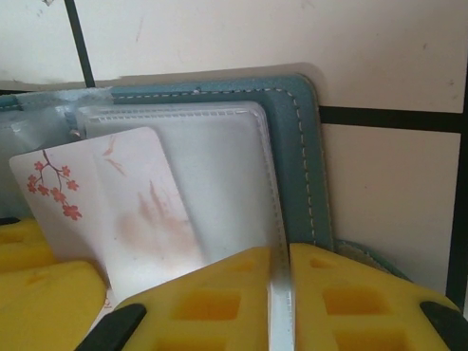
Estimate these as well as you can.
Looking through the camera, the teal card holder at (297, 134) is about 8.2 cm away.
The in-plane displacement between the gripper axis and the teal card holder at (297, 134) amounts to 0.3 cm right and 3.4 cm up.
